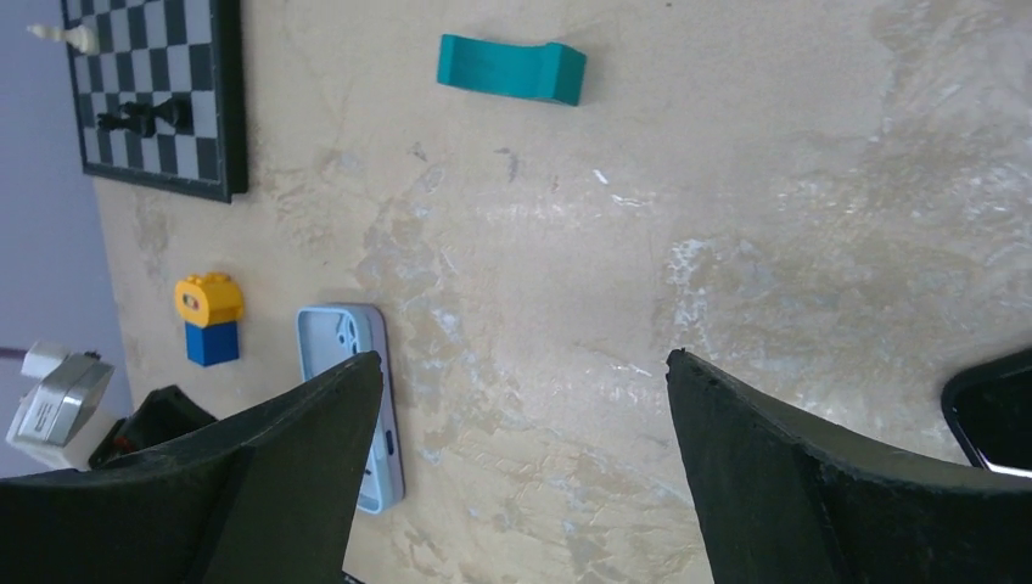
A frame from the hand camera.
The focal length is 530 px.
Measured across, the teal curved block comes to 25 millimetres.
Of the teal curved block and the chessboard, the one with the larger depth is the chessboard.
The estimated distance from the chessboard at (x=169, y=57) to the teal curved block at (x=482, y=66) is 334 millimetres.
